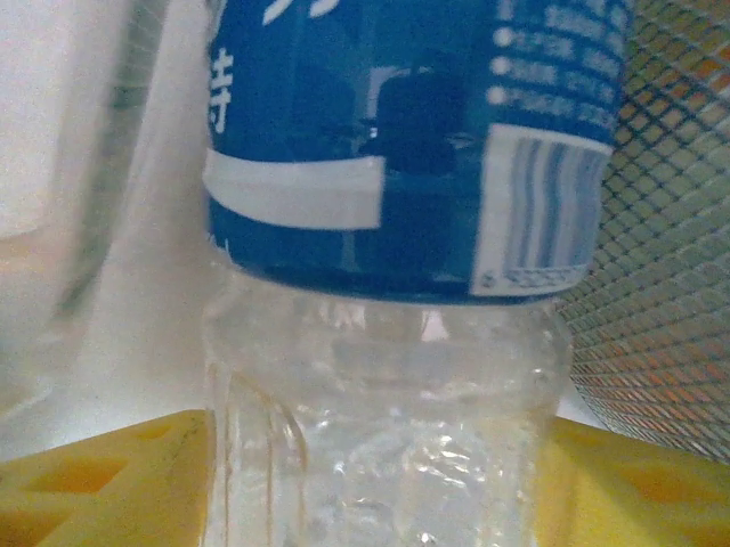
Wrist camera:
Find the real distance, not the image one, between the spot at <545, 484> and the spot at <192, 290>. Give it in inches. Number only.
3.3
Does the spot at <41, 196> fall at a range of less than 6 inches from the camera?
Yes.
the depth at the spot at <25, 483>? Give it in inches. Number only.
2.5
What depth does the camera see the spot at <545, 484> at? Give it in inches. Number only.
3.2
